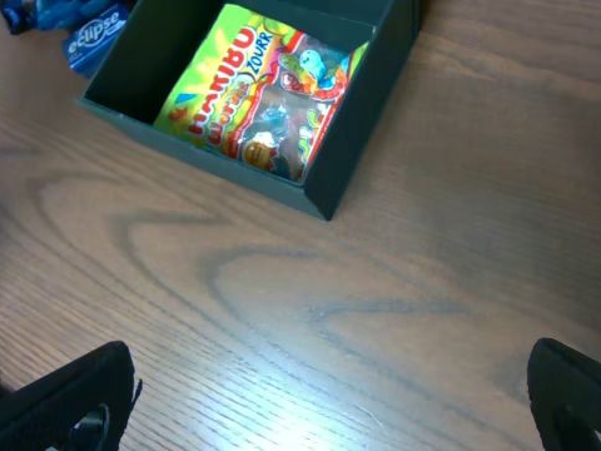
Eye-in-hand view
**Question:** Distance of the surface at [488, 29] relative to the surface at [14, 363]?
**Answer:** 49.9 centimetres

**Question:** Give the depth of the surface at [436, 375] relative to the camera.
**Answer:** 27.7 centimetres

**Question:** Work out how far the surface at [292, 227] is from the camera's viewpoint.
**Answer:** 33.0 centimetres

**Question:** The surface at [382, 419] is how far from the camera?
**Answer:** 27.9 centimetres

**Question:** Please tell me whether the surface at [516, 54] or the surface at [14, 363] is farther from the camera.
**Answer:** the surface at [14, 363]

